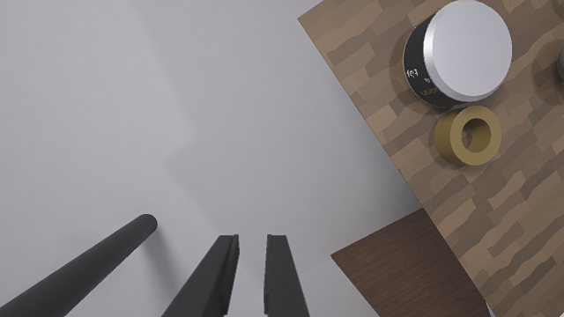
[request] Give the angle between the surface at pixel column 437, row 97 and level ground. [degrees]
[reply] 90
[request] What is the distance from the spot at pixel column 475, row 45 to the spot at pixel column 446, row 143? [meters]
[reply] 0.08
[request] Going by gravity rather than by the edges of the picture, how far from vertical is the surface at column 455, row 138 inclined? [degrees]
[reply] 89
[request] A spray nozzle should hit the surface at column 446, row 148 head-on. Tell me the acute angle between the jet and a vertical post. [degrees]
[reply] 90
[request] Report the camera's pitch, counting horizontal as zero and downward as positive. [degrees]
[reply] 81
